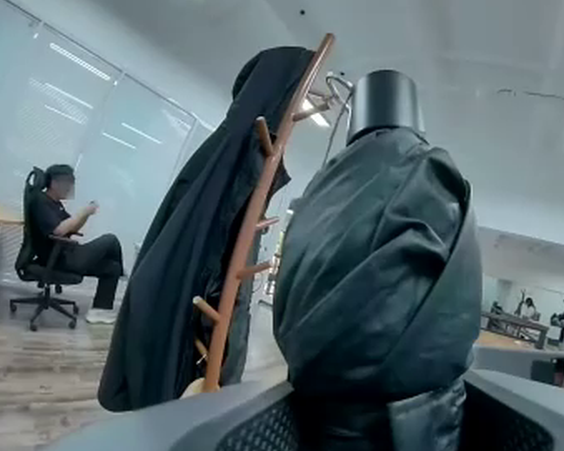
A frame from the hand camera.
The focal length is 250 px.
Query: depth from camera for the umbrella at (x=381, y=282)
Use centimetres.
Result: It's 7.6 centimetres away.
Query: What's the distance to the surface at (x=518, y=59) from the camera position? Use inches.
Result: Depth: 68.5 inches.
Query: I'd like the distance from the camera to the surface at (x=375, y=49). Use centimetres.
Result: Somewhere near 287.3 centimetres.
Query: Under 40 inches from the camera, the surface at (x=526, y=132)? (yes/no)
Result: No
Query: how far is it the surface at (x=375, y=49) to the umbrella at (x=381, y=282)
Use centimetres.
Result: Around 381.2 centimetres, point to point.
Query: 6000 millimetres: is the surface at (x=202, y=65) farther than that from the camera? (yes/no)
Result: No
